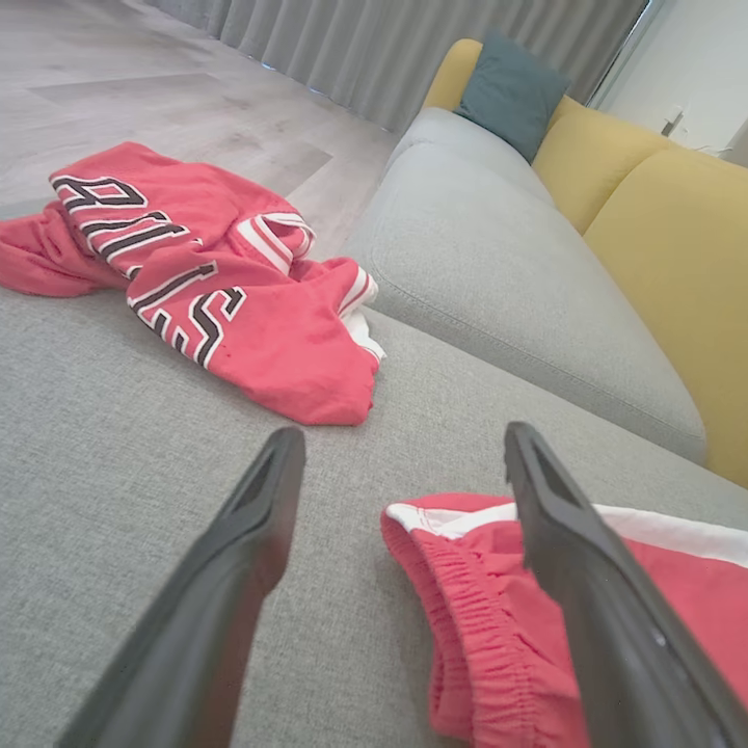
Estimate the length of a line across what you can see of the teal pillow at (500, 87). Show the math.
True size ≈ 44.1 cm
Opposite edges: (474, 70), (549, 120)
Size in pixels = √((549 − 474)² + (120 − 70)²) = 90 px
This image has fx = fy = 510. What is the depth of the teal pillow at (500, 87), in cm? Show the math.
Depth = focal length × true size ÷ size in pixels = 510 × 44.1 ÷ 90 = 249.9 cm
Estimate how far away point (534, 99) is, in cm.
245.1
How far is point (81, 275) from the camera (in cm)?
27.0
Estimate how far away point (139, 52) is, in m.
2.17
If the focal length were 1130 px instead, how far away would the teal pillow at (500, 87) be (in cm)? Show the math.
Depth = focal length × true size ÷ size in pixels = 1130 × 44.1 ÷ 90 = 553.7 cm
